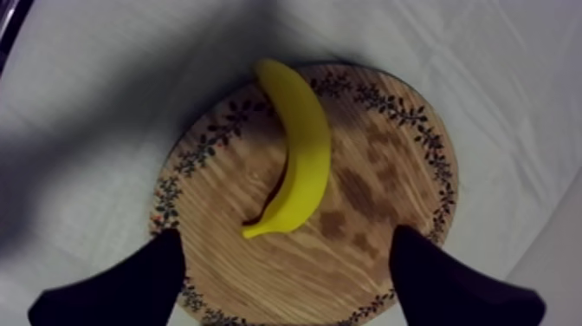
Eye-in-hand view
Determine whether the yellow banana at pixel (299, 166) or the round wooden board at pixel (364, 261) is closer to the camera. the yellow banana
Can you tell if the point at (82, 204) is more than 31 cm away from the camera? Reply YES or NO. NO
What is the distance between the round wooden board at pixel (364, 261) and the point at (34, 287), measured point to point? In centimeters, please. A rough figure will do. about 35 cm
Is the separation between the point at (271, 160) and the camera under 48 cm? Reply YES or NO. YES
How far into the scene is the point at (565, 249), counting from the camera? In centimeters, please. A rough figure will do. about 39 cm
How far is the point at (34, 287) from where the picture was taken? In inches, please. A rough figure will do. about 10 in
